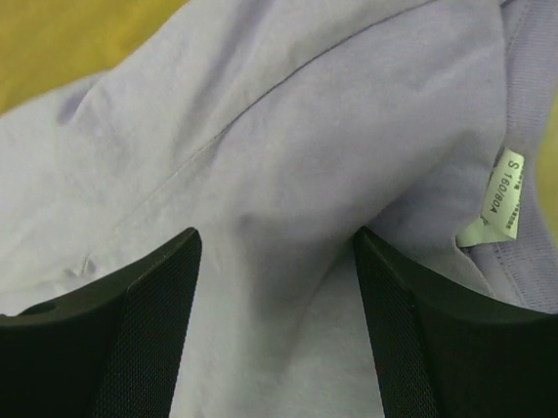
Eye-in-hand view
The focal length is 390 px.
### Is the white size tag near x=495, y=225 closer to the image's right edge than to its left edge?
yes

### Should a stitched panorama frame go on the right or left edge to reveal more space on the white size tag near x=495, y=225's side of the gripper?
right

